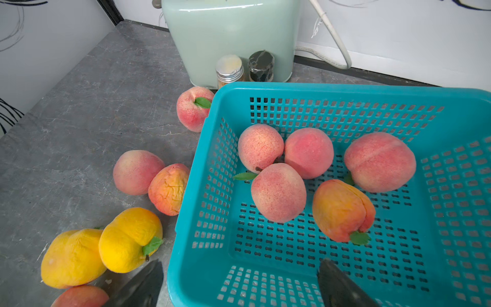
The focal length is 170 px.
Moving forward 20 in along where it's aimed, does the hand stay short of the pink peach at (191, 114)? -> No.
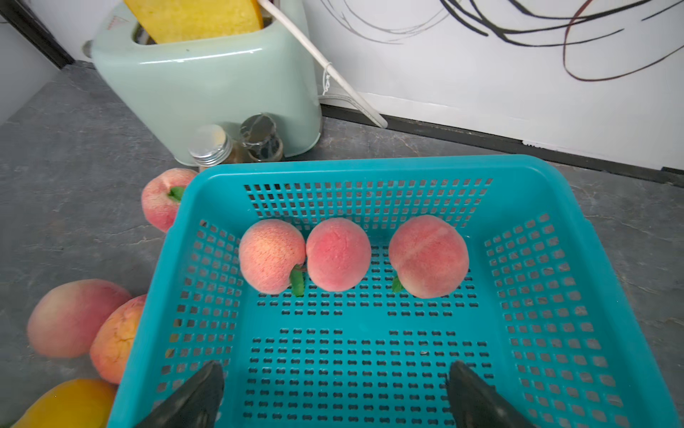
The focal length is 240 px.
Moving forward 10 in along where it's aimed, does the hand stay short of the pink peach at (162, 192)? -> No.
